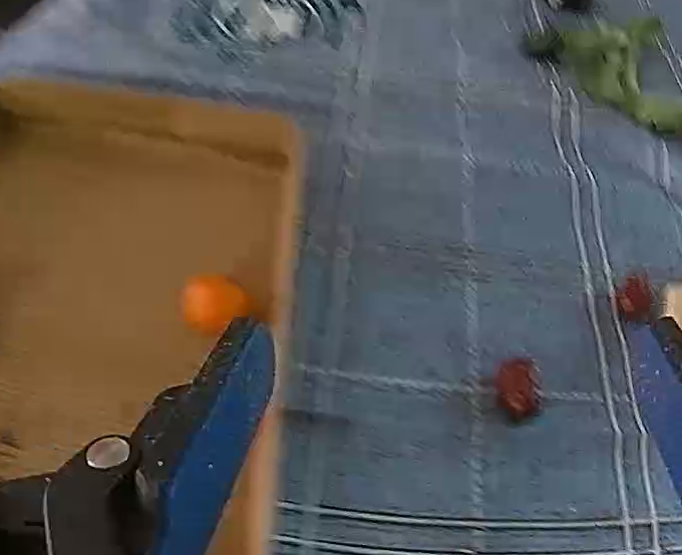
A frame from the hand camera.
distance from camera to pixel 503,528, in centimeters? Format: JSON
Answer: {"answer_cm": 24.2}
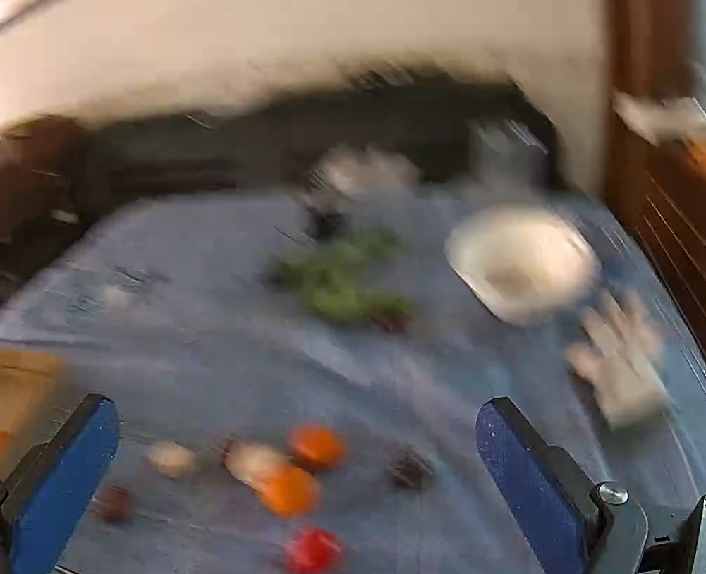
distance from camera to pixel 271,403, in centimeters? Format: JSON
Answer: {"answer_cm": 35.1}
